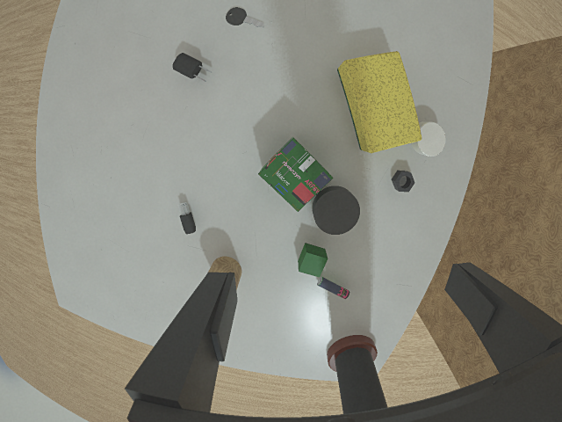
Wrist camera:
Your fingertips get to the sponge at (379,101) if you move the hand 0.080 meters to the right, 0.082 meters up and 0.205 meters forward.
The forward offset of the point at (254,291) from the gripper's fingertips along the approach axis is 0.239 meters.
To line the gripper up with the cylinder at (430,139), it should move 0.159 meters to the right and 0.044 meters up.
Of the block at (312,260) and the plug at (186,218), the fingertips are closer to the block.
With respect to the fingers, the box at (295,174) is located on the left.
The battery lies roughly 0.283 meters from the fingertips.
